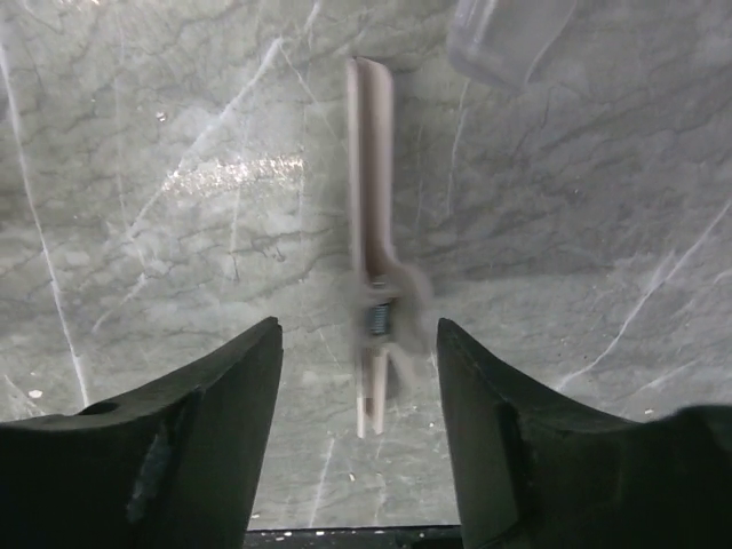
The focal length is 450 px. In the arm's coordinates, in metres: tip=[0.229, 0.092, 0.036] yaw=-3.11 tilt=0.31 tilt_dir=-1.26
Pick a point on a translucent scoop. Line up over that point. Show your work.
Translucent scoop: at (499, 39)
Spot straight below the gripper: (366, 287)
Offset right in the picture ≈ 0.039 m
Offset up in the picture ≈ 0.084 m
Picture right, in the arm's axes = (cos(yaw), sin(yaw)) = (cos(-3.11), sin(-3.11)) = (-1.000, -0.032)
Picture up, in the arm's axes = (-sin(yaw), cos(yaw)) = (0.032, -1.000)
Move = offset right × picture right + offset up × picture up = 0.039 × (-1.000, -0.032) + 0.084 × (0.032, -1.000) = (-0.036, -0.085) m
New position = tip + move = (0.229, 0.092) + (-0.036, -0.085) = (0.193, 0.007) m
Length of the move = √((-0.036)² + (-0.085)²) = 0.092 m
Lined up before moving (within 0.02 m)? 0.092 ≥ 0.02, so no
